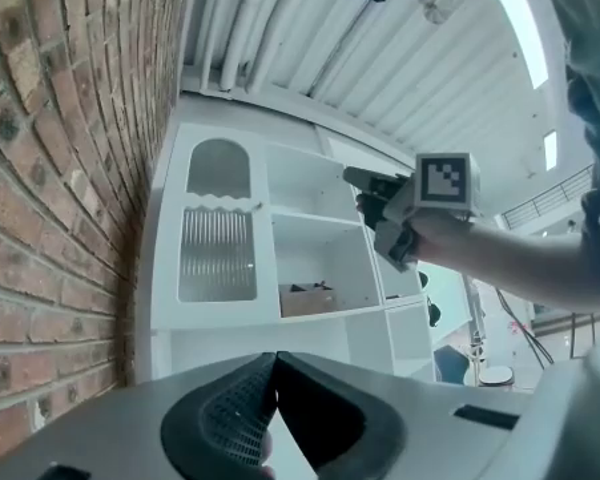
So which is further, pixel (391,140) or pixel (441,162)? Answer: pixel (391,140)
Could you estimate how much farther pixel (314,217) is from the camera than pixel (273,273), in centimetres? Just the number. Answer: 16
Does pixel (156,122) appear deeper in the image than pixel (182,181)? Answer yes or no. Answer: Yes
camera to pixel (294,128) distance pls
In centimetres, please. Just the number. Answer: 143
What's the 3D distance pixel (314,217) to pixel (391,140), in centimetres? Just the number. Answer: 187
